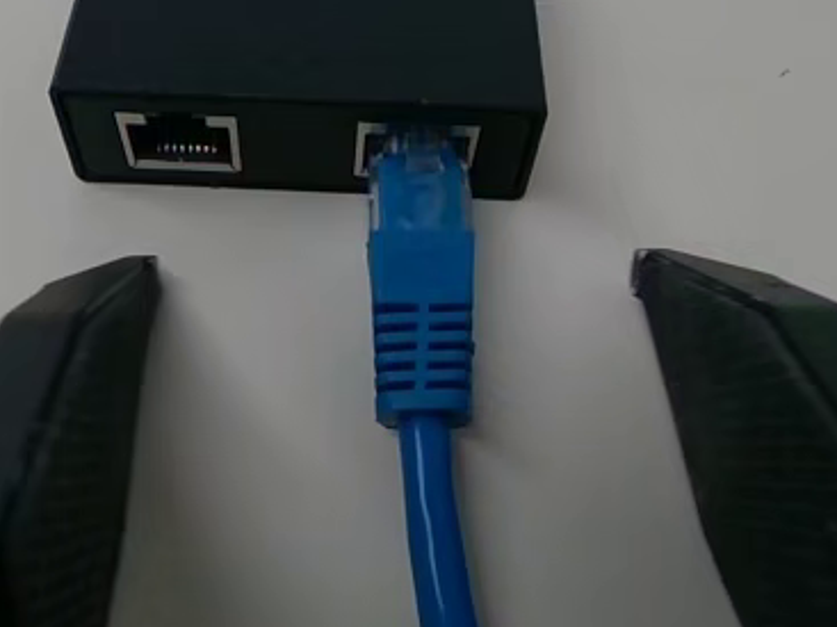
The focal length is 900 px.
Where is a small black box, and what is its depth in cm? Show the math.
Position in the image: (286, 3)
Endpoints: (75, 9), (537, 28)
Size in pixels = √((537 - 75)² + (28 - 9)²) = 462 px
Real size ≈ 5.4 cm
Distance = focal length × real size / size in pixels = 900 × 5.4 / 462 = 10.5 cm
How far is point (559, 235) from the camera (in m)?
0.109
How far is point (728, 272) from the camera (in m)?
0.085
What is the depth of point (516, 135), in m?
0.101
